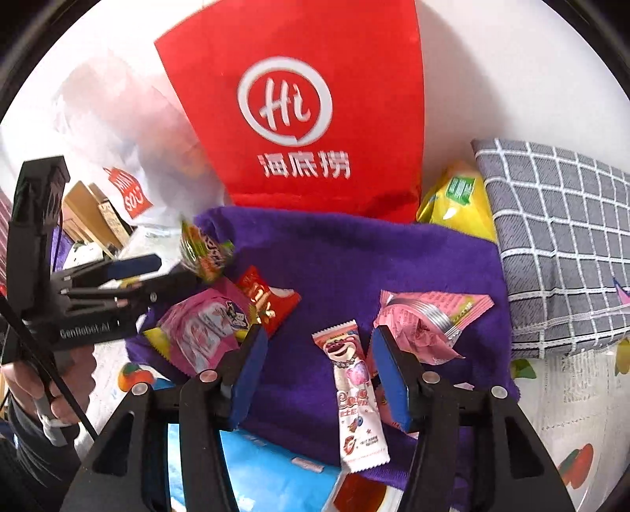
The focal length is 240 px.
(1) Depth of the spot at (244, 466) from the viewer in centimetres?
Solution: Close to 10.4 centimeters.
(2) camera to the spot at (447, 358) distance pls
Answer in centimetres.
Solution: Roughly 13.0 centimeters from the viewpoint.
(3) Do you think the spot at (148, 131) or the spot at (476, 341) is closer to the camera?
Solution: The spot at (476, 341), by the look of it.
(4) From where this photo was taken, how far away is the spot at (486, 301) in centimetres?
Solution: Close to 13.6 centimeters.
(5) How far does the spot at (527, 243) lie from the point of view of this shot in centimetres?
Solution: Close to 15.9 centimeters.
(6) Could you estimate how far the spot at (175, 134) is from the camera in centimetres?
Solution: Depth: 23.2 centimeters.
